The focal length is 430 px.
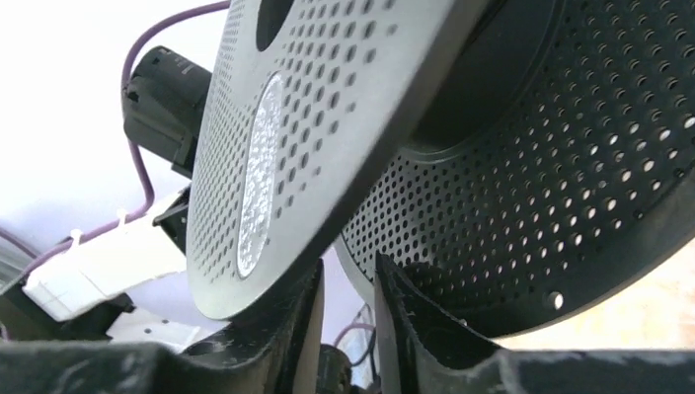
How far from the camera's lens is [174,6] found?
648mm

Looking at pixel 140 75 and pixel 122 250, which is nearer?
pixel 140 75

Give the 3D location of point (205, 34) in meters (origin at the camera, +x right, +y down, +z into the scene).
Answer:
(-0.217, -0.249, 0.662)

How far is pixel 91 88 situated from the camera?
0.672m

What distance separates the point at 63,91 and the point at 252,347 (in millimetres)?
753

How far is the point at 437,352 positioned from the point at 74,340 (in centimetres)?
46.8

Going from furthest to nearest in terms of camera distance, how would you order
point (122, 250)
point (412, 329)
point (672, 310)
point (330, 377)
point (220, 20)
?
point (220, 20) > point (330, 377) > point (122, 250) > point (672, 310) > point (412, 329)

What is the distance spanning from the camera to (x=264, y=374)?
0.075m

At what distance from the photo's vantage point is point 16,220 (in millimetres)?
721

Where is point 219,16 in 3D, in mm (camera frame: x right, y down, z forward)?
(-194, -275, 658)

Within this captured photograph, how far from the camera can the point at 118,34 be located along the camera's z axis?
652 mm

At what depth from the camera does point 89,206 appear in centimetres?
72.3

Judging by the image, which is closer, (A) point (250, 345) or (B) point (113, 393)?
(B) point (113, 393)

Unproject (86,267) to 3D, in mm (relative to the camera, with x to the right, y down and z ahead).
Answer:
(-233, 63, 385)

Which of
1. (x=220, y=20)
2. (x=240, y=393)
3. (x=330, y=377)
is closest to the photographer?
(x=240, y=393)

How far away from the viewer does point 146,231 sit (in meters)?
0.350

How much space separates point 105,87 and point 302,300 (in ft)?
2.273

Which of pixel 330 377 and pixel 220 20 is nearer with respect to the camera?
pixel 330 377

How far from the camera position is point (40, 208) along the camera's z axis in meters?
0.719

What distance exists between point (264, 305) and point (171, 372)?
0.189 ft

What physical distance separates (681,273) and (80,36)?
0.787 metres

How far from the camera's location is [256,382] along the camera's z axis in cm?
7.0

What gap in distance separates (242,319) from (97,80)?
2.337 ft
